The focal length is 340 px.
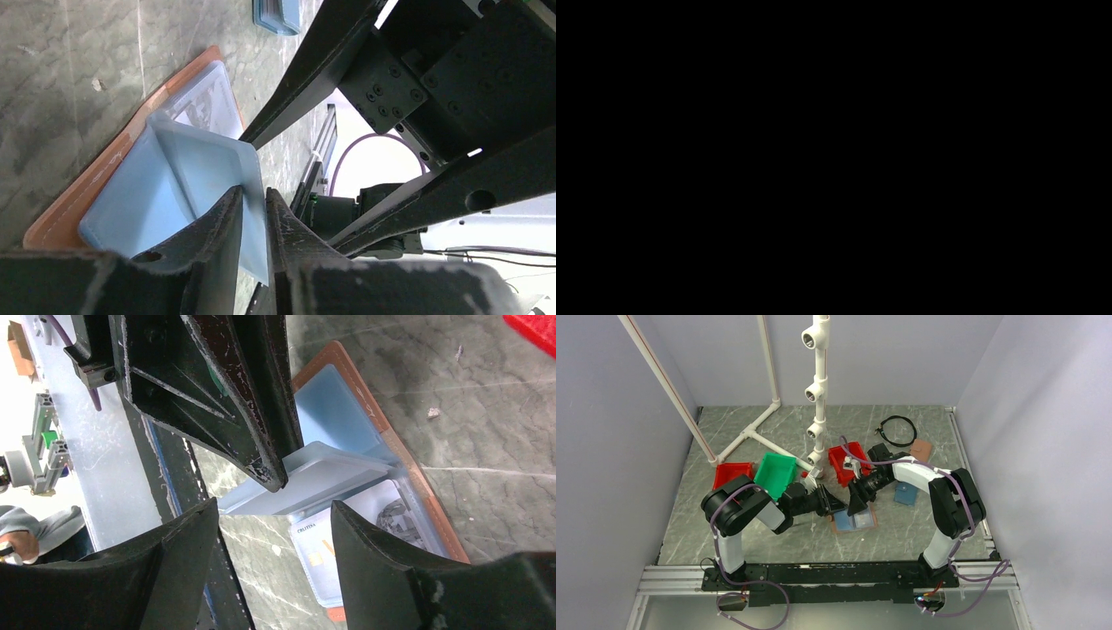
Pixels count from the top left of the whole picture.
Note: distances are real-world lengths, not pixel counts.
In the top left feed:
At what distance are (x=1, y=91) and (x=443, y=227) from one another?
0.397m

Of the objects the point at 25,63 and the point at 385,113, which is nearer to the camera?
the point at 25,63

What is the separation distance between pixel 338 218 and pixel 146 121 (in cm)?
32.0

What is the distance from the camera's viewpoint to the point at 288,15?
0.973 ft

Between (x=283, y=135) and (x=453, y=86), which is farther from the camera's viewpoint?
(x=283, y=135)

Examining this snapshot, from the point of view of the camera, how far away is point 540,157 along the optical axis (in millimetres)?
108

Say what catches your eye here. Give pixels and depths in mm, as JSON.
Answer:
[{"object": "open card holder", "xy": [51, 228], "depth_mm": 120}]

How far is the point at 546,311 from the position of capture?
0.604 m

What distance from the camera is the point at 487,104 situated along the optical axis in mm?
129

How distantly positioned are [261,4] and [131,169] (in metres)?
0.196

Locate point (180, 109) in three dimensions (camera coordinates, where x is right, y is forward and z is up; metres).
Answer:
(-0.055, 0.191, 0.027)

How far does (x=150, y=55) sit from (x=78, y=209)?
81 millimetres

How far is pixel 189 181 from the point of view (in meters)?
0.177

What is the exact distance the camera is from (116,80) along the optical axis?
5.75 inches

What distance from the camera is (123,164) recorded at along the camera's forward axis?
151 mm

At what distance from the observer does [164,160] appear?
0.177 m

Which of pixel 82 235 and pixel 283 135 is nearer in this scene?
pixel 82 235

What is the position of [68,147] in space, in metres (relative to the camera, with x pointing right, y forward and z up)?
(-0.079, 0.125, 0.004)
